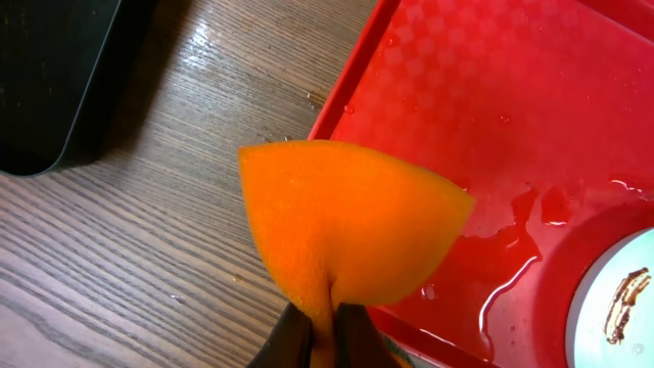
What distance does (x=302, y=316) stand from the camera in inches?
2.88

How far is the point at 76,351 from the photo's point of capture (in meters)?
0.239

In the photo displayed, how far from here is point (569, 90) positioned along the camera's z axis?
0.248m

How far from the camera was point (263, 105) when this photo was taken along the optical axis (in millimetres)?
242

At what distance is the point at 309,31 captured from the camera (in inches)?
9.55

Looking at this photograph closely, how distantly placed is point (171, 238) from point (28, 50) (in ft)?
0.548

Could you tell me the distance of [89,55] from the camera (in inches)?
9.25

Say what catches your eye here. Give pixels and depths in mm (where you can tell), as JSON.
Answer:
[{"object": "red tray", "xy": [491, 93], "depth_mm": 246}, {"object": "folded orange sponge", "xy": [347, 235]}, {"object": "smeared plate", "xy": [623, 297], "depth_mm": 249}]

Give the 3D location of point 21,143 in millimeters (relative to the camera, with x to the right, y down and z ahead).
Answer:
(-218, -30, 234)

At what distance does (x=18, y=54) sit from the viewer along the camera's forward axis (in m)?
0.233

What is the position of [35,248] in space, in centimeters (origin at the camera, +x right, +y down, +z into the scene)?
(-21.1, 4.6, 23.7)

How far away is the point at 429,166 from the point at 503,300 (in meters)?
0.117

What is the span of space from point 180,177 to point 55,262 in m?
0.109

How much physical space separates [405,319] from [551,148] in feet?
0.556

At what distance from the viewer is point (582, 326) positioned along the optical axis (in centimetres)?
24.8
